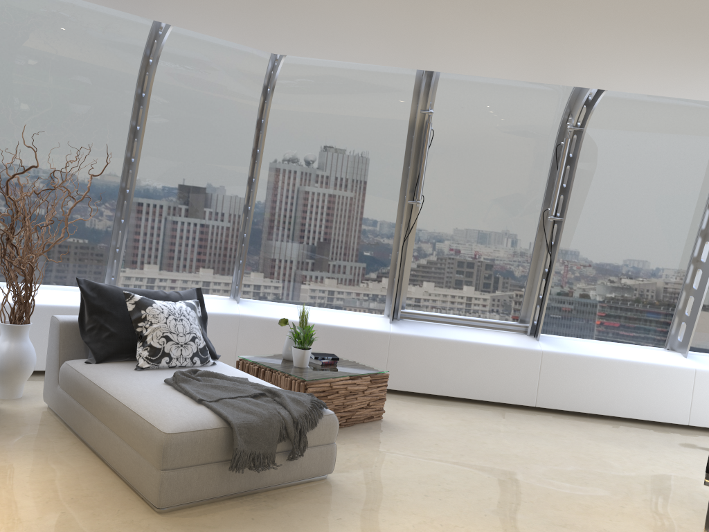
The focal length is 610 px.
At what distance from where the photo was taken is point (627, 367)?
6169 mm

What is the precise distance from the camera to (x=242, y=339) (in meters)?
6.26

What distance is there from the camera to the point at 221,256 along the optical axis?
21.4ft

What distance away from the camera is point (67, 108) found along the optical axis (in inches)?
210

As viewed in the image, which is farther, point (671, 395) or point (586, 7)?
point (671, 395)

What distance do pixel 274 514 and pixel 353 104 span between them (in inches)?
160

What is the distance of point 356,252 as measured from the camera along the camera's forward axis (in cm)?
653

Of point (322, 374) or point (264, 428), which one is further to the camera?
point (322, 374)

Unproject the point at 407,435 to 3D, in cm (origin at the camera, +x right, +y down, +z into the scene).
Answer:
(42, 135, 491)

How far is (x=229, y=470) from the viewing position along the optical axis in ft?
10.8

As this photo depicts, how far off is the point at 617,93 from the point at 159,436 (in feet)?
16.2

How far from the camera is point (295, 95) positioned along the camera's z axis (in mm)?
6034

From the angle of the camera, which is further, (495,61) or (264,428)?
(495,61)

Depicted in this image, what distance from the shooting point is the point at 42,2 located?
15.8 ft

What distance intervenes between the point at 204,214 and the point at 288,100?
143 centimetres

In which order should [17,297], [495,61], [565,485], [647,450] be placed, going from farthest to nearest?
[647,450] → [17,297] → [495,61] → [565,485]

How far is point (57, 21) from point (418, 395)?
473 centimetres

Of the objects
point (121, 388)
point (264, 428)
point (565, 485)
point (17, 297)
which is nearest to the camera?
point (264, 428)

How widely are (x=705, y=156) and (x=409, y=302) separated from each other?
10.7 ft

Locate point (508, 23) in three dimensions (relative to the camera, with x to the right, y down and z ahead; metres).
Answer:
(0.94, -1.47, 3.74)

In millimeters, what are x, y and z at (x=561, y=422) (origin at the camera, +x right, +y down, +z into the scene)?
(1990, 1505, 5892)

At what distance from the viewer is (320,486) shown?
3.67 m

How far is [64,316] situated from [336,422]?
2265 mm
